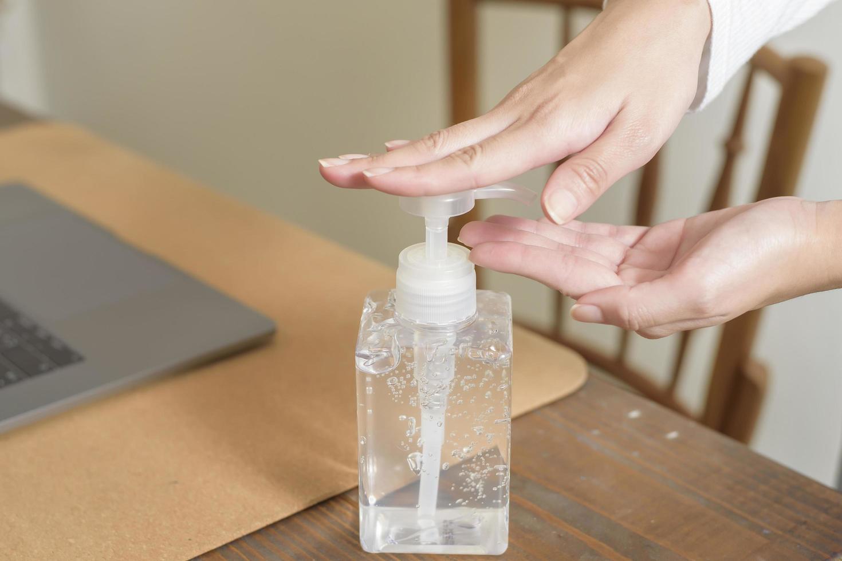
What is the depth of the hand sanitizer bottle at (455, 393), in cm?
85.1
